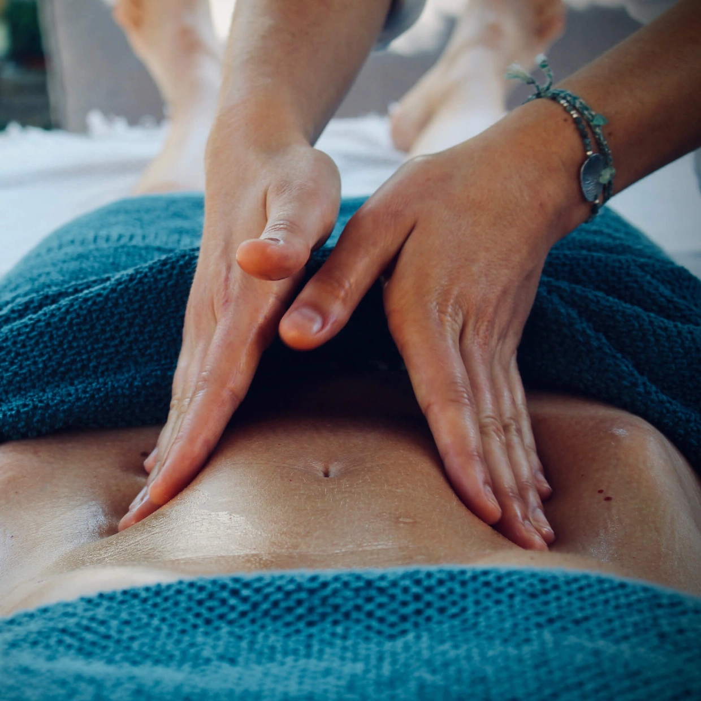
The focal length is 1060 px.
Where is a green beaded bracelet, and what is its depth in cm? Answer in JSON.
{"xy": [583, 120], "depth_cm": 41.3}
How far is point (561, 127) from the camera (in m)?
0.41
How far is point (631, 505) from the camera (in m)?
0.35
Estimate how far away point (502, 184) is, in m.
0.40
